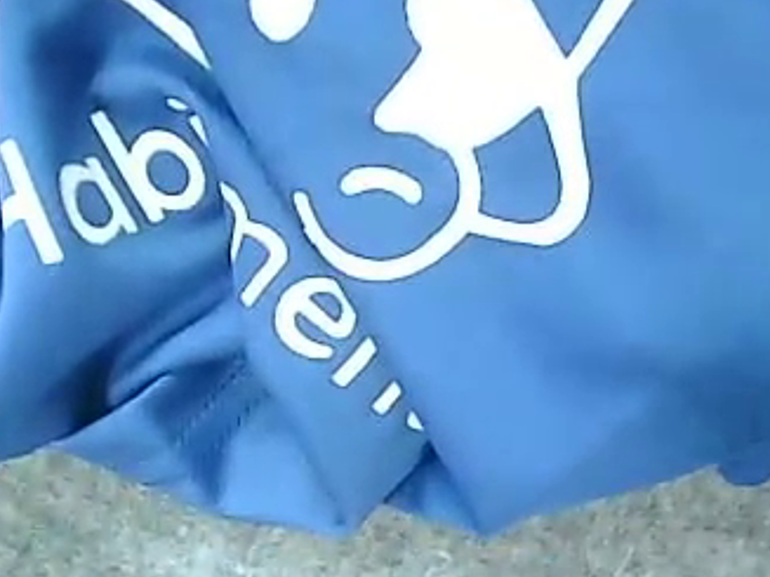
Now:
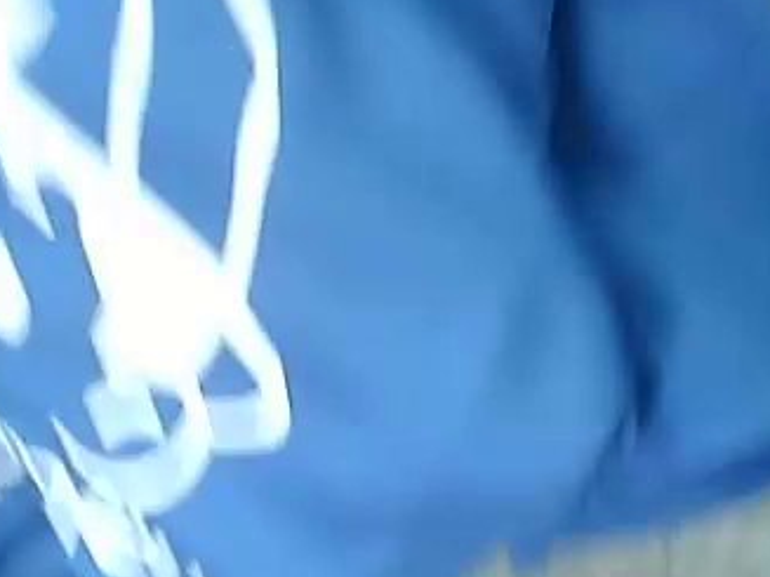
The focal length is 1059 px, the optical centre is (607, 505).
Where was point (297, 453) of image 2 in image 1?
[574, 269]
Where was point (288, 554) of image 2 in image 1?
[515, 385]
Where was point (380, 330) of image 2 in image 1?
[731, 146]
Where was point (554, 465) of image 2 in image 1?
out of view
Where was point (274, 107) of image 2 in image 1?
out of view
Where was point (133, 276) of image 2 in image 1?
[459, 4]
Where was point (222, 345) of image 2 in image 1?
[534, 116]
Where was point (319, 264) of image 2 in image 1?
[691, 47]
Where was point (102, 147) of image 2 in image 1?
out of view
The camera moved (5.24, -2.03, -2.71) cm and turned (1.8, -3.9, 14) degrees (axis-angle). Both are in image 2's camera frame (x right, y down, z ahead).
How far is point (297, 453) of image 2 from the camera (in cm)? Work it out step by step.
In image 1: (574, 269)
Lens distortion: small
Without the rotation = (574, 269) rotated by (-1.8, 3.9, -14) degrees = (594, 310)
Shift in x = 594 - 297 = 297 px
Pixels from centre = 594 - 607 = -13 px
Depth = (focal length × move right - pixels from centre × move ahead) / shift = (1059 × 5.24 - (-13) × (-2.71)) / 297 = (5549.16 - 35.23) / 297 = 5513.93 / 297 = 18.6 cm
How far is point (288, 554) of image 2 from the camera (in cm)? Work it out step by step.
In image 1: (515, 385)
Lens distortion: small
Without the rotation = (515, 385) rotated by (-1.8, 3.9, -14) degrees = (565, 436)
Shift in x = 565 - 288 = 277 px
Pixels from centre = 565 - 607 = -42 px
Depth = (focal length × move right - pixels from centre × move ahead) / shift = (1059 × 5.24 - (-42) × (-2.71)) / 277 = (5549.16 - 113.82) / 277 = 5435.34 / 277 = 19.6 cm
